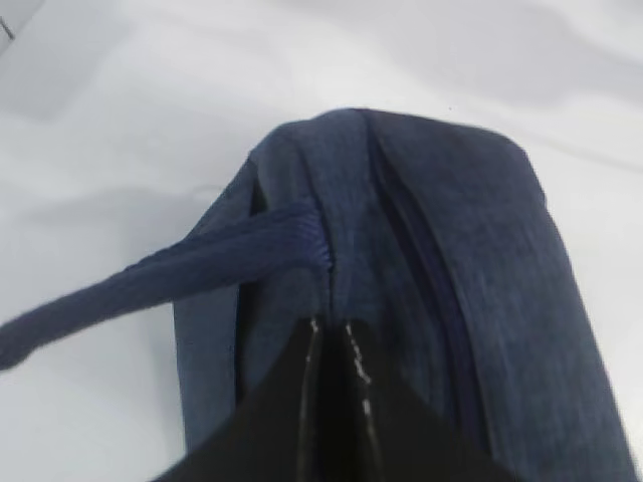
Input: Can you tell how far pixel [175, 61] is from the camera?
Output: around 417 millimetres
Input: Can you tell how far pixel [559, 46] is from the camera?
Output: around 479 millimetres
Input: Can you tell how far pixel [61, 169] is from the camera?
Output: around 375 millimetres
